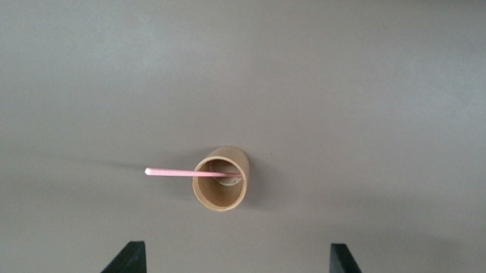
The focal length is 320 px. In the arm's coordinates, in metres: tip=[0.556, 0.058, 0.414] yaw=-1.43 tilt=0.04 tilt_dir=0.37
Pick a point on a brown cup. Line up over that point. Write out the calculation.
Brown cup: at (221, 194)
Spot straight below the gripper: (256, 152)
Offset right in the picture ≈ -0.057 m
Offset up in the picture ≈ -0.061 m
Picture right, in the arm's axes = (cos(yaw), sin(yaw)) = (cos(-1.43), sin(-1.43)) = (0.140, -0.990)
Picture up, in the arm's axes = (-sin(yaw), cos(yaw)) = (0.990, 0.140)
Move = offset right · picture right + offset up · picture up = -0.057 · (0.140, -0.990) + (-0.061) · (0.990, 0.140) = (-0.068, 0.048) m
Target = tip + move = (0.556, 0.058) + (-0.068, 0.048) = (0.488, 0.106) m
Distance to move = √((-0.068)² + 0.048²) = 0.083 m
Lined up to begin with (within 0.02 m)? 0.083 ≥ 0.02, so no
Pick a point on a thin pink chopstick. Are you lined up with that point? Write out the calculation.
Thin pink chopstick: at (150, 171)
Spot straight below the gripper: (256, 152)
Offset right in the picture ≈ -0.122 m
Offset up in the picture ≈ 0.004 m
Picture right, in the arm's axes = (cos(yaw), sin(yaw)) = (cos(-1.43), sin(-1.43)) = (0.140, -0.990)
Picture up, in the arm's axes = (-sin(yaw), cos(yaw)) = (0.990, 0.140)
Move = offset right · picture right + offset up · picture up = -0.122 · (0.140, -0.990) + 0.004 · (0.990, 0.140) = (-0.013, 0.121) m
Target = tip + move = (0.556, 0.058) + (-0.013, 0.121) = (0.543, 0.179) m
Distance to move = √((-0.013)² + 0.121²) = 0.122 m
Lined up (within 0.02 m)? 0.122 ≥ 0.02, so no
